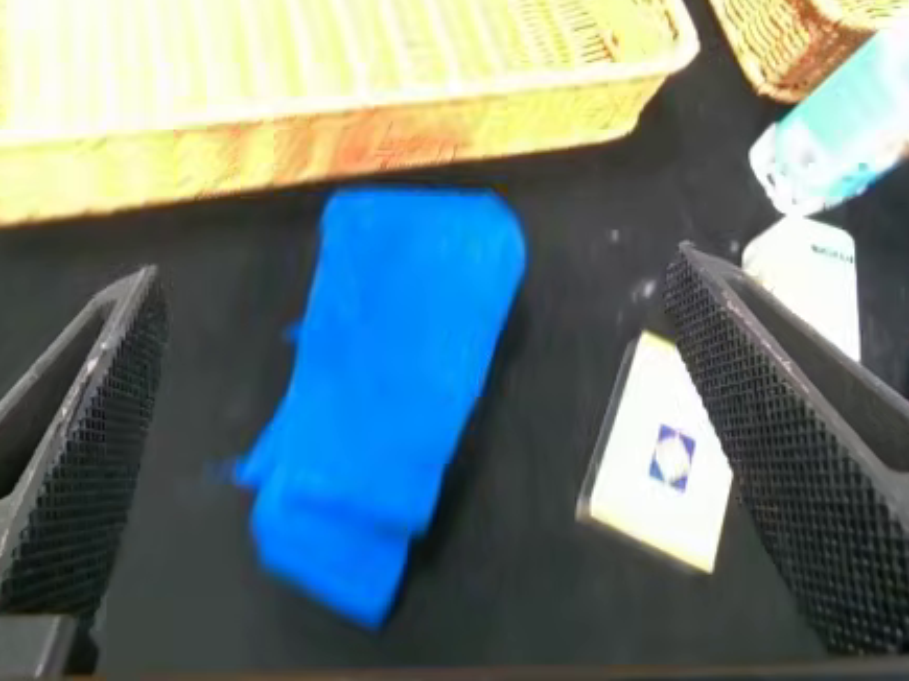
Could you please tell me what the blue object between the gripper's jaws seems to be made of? Soft fabric
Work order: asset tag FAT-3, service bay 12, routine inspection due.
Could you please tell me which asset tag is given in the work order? FAT-3
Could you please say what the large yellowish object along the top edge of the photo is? It is a shallow woven basket.
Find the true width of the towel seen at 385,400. ~7.8 centimetres.
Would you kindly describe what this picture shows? A gripper's two textured jaws are open above a dark surface holding a folded blue cloth, a white box with a blue design, a pale teal and white container, another white item and yellowish woven baskets.
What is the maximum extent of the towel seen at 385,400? ~18.4 centimetres.
